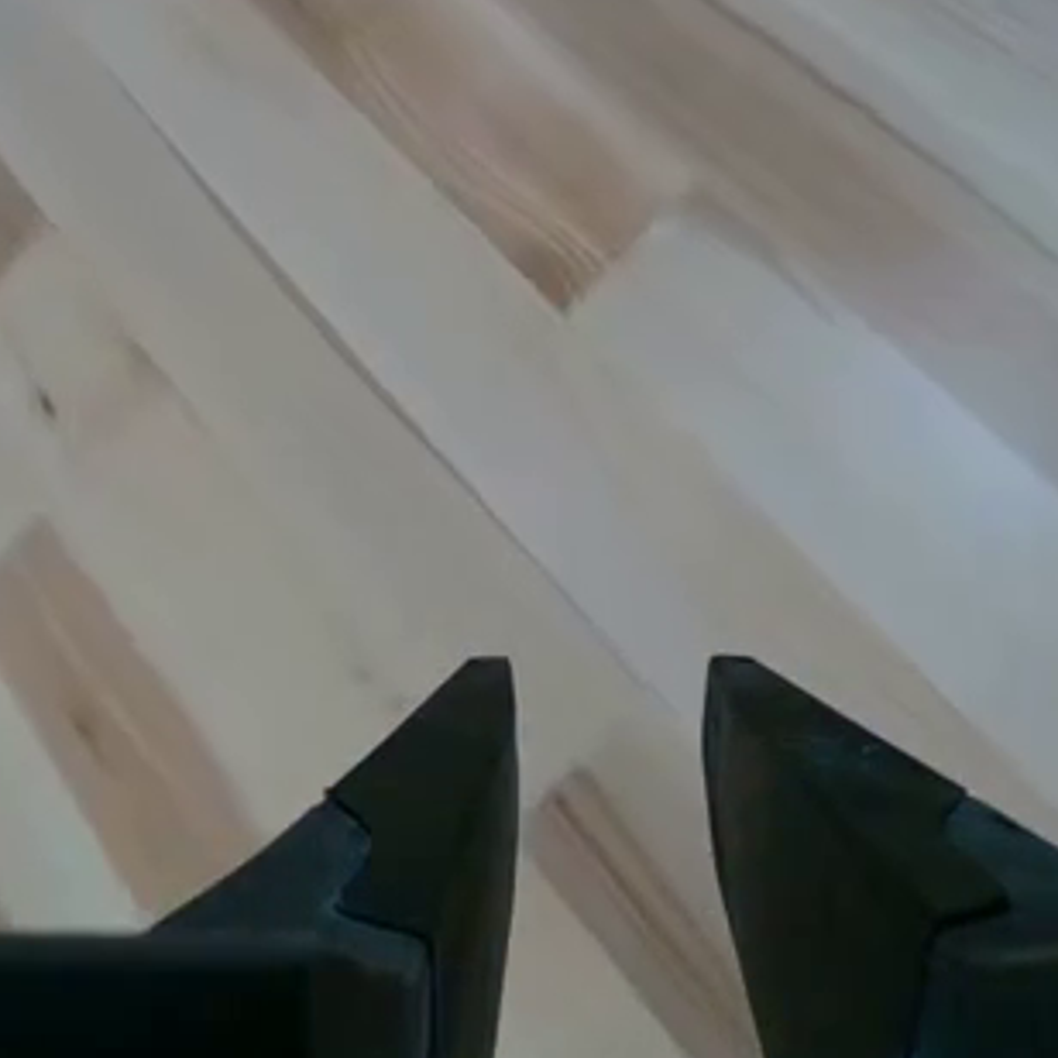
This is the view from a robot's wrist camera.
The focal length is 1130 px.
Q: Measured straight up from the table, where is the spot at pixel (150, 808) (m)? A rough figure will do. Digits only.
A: 0.00
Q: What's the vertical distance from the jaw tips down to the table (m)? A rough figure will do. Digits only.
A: 0.13
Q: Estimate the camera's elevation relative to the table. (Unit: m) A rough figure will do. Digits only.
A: 0.24
